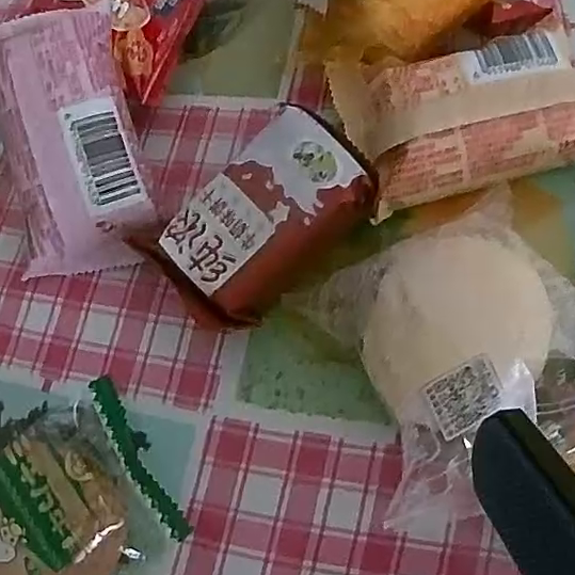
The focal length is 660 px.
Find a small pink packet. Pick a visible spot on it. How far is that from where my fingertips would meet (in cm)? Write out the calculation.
Where the fingertips would meet: pixel (190, 397), depth ≈ 13.1 cm
Small pink packet: pixel (48, 68), depth ≈ 23.1 cm
Ahead = object depth - fingertip depth = 23.1 - 13.1 = 10.0 cm
Right of the fingertips ≈ -5.2 cm
Down from the fingertips ≈ -9.2 cm
Straight-line distance = √(ahead² + right² + down²) = √(10.0² + (-5.2)² + (-9.2)²) = 14.5 cm
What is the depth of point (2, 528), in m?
0.182
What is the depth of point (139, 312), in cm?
23.5
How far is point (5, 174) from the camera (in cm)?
28.5
